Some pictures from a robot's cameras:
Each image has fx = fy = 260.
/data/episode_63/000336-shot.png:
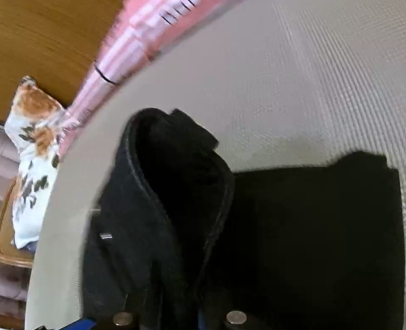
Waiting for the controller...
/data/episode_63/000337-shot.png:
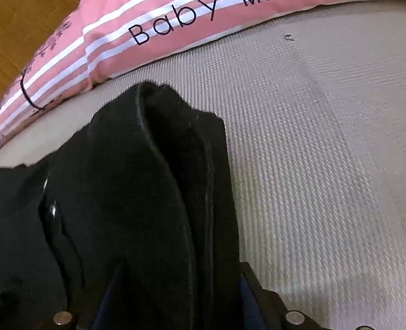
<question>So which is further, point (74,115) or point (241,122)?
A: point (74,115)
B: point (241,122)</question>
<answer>A</answer>
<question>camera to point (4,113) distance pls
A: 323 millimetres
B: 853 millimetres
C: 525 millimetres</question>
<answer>A</answer>
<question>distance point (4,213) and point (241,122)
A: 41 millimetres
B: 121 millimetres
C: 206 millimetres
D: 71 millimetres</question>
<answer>C</answer>
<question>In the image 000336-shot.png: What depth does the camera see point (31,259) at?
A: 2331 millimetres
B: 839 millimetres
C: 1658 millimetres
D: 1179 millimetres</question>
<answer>B</answer>
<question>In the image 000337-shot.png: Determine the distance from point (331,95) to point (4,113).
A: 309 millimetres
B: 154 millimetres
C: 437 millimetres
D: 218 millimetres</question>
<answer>C</answer>
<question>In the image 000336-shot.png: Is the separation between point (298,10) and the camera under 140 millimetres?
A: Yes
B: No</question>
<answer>B</answer>
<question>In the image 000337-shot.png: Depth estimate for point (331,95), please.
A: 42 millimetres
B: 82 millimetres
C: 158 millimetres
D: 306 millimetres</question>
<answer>C</answer>
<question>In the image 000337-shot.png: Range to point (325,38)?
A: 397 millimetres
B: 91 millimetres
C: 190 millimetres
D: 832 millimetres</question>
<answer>C</answer>
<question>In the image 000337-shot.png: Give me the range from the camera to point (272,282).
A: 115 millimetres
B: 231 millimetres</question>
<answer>A</answer>
